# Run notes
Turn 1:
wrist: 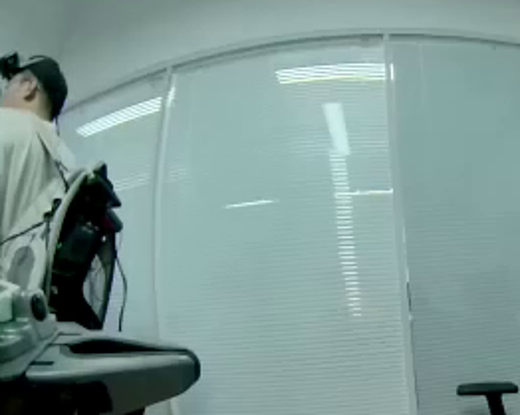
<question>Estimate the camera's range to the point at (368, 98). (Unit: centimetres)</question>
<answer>152.2 cm</answer>
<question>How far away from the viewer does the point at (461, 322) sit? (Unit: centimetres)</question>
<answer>105.7 cm</answer>
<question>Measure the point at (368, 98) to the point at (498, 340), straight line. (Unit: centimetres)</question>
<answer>139.3 cm</answer>
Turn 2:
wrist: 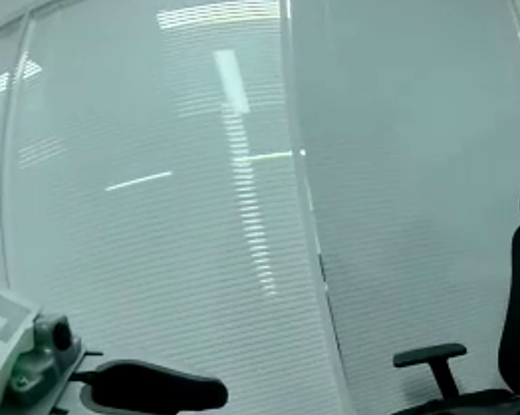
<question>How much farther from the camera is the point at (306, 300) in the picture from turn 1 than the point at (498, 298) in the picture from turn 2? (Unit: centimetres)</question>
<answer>39.4 cm</answer>
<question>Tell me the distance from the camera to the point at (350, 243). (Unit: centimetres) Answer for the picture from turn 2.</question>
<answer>108.5 cm</answer>
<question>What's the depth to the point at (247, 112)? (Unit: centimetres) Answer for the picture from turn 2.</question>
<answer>122.8 cm</answer>
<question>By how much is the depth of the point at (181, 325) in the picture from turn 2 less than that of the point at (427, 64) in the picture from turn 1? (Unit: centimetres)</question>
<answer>36.7 cm</answer>
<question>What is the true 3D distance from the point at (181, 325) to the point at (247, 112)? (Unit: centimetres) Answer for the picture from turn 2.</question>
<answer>80.2 cm</answer>
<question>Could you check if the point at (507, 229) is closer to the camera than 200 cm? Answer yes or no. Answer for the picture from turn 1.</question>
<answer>Yes</answer>
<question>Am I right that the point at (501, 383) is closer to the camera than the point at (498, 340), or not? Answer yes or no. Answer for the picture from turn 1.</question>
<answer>Yes</answer>
